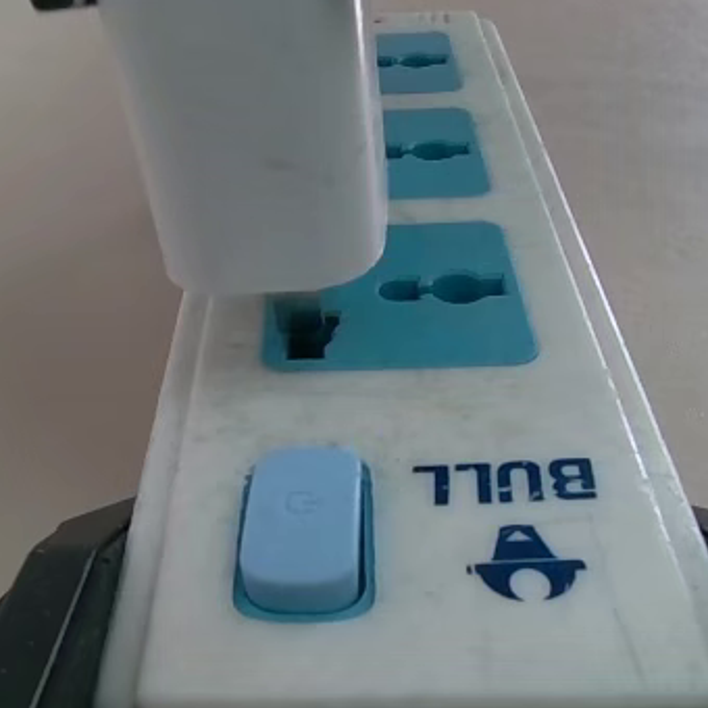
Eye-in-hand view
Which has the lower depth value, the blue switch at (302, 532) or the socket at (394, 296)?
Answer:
The blue switch.
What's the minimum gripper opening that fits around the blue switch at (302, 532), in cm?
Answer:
Around 1 cm.
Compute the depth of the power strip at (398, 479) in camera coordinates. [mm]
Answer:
Around 83 mm.
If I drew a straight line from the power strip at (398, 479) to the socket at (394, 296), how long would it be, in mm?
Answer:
Around 35 mm.
